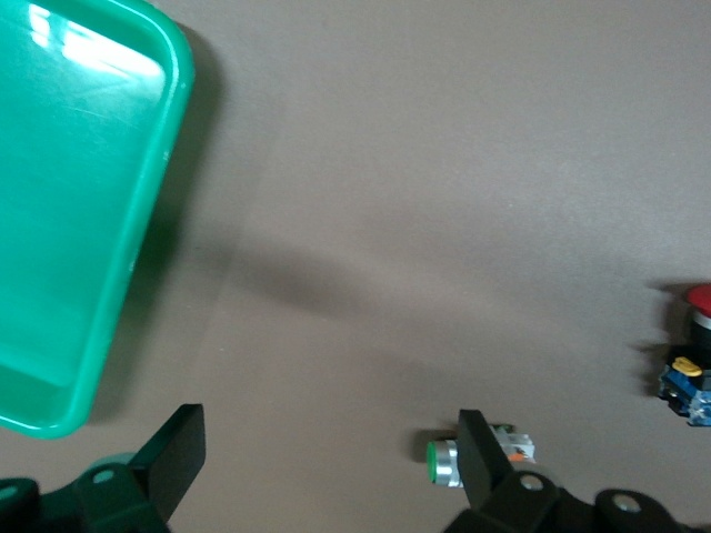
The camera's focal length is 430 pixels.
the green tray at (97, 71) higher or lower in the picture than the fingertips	Higher
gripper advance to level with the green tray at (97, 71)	3.0 inches
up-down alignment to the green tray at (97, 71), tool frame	Up by 6.4 inches
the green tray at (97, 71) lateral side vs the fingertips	Left
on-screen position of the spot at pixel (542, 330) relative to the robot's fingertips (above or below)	Above
